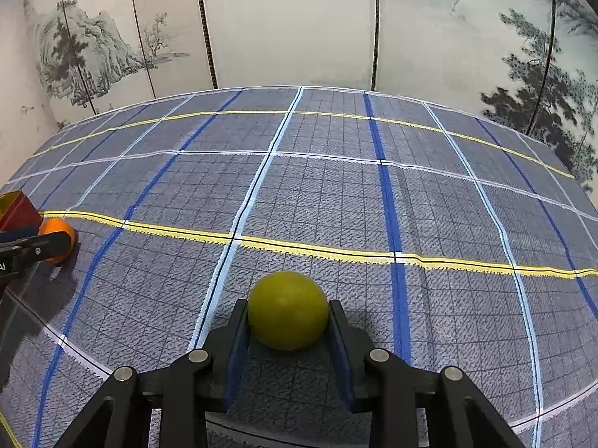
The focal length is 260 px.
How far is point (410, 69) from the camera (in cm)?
52.1
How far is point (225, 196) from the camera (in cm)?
19.5
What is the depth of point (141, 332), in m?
0.125
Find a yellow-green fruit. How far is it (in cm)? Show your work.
Position in the image: (287, 305)
Opposite edges: (247, 311), (328, 311)
Size in the image = 328 - 247 = 81 px
True size ≈ 3.3 cm
Depth = focal length × true size / size in the image = 260 × 3.3 / 81 = 10.6 cm
